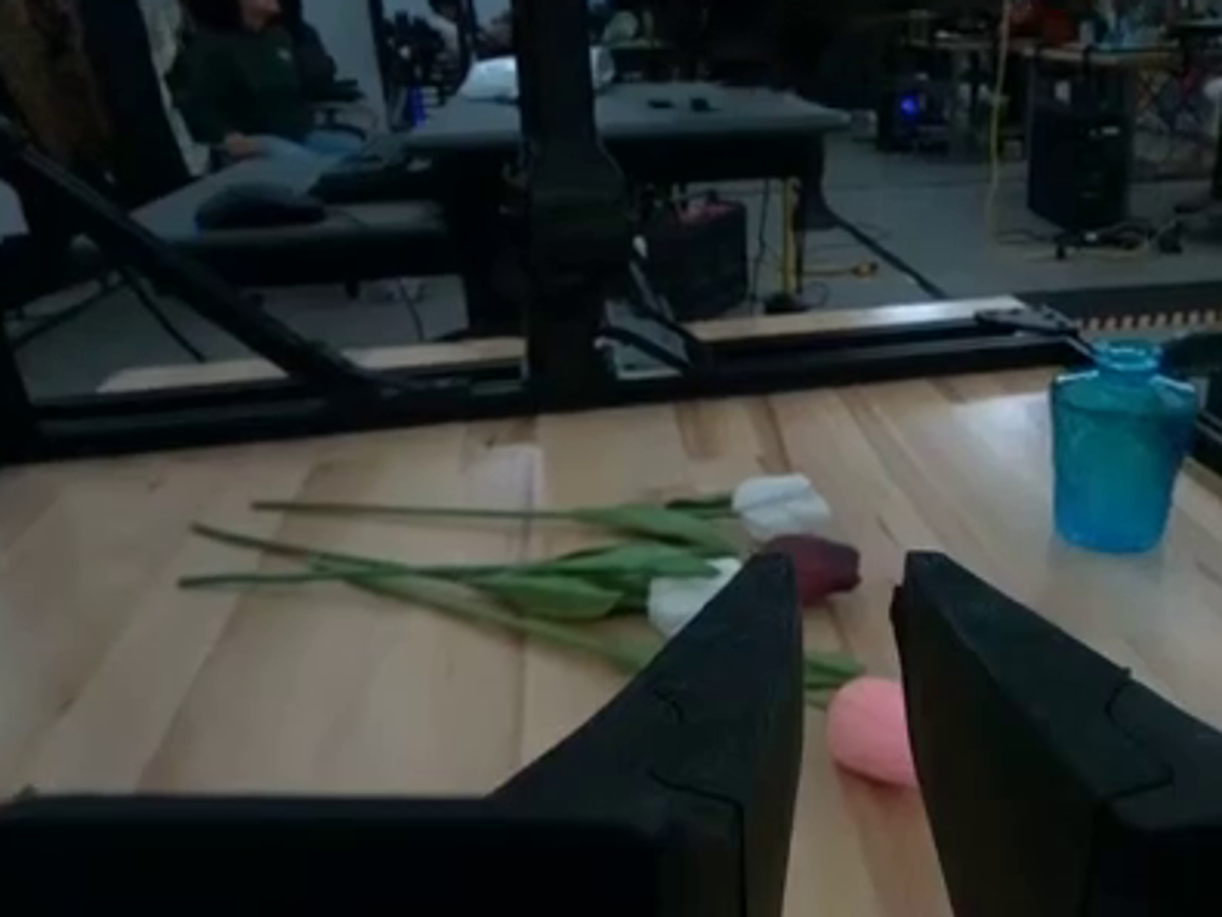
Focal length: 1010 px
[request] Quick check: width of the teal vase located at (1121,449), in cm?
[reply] 6.5 centimetres
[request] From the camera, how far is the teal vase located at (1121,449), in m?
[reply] 0.470 metres
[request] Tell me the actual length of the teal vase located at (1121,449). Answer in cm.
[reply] 10.2 centimetres
